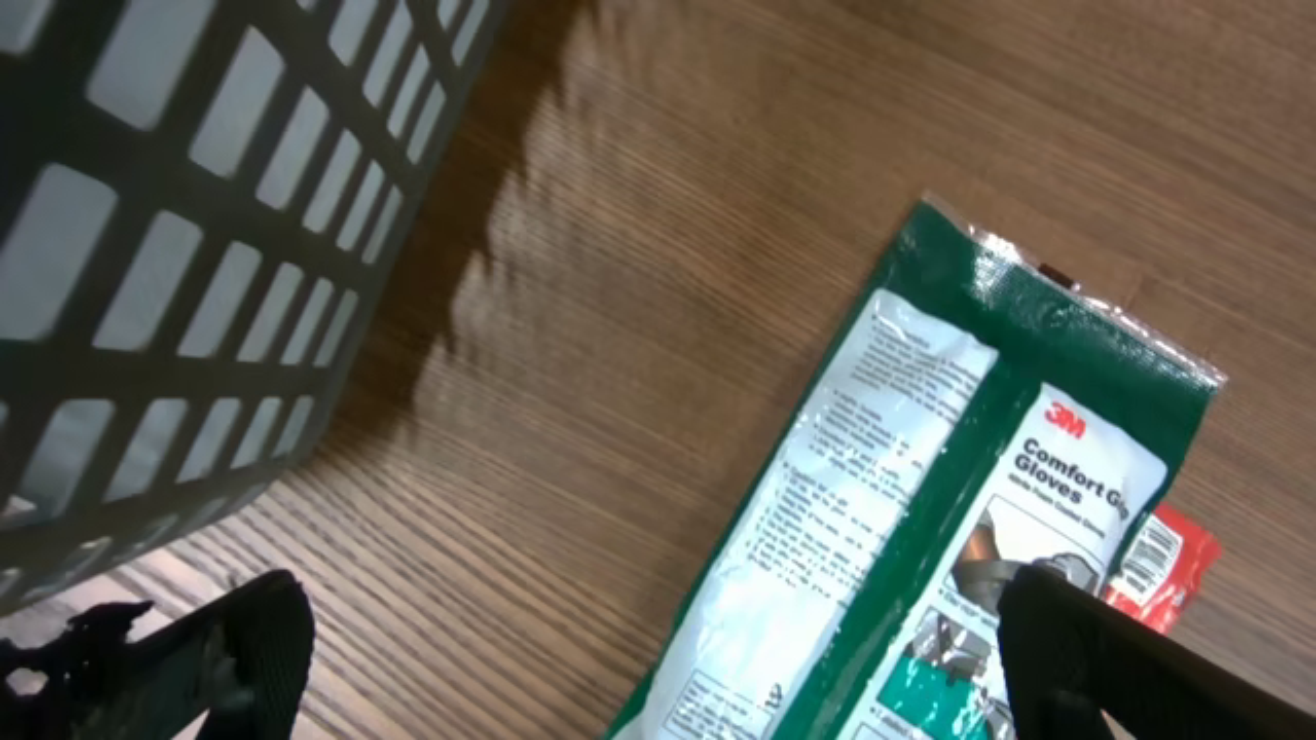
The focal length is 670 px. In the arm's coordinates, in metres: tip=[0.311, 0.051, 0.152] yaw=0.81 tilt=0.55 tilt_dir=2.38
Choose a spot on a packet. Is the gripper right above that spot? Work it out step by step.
Packet: pixel (1173, 553)
Where the gripper would land: (654, 497)
Offset right in the picture ≈ 0.200 m
Offset up in the picture ≈ -0.018 m
Picture right, in the arm's axes = (cos(yaw), sin(yaw)) = (cos(0.81), sin(0.81)) = (0.689, 0.724)
Picture up, in the arm's axes = (-sin(yaw), cos(yaw)) = (-0.724, 0.689)
Move = offset right * picture right + offset up * picture up = 0.200 * (0.689, 0.724) + (-0.018) * (-0.724, 0.689) = (0.151, 0.132) m
New position = tip + move = (0.311, 0.051) + (0.151, 0.132) = (0.462, 0.183) m
Distance to move = sqrt(0.151^2 + 0.132^2) = 0.201 m
Lined up (within 0.02 m)? 0.201 >= 0.02, so no
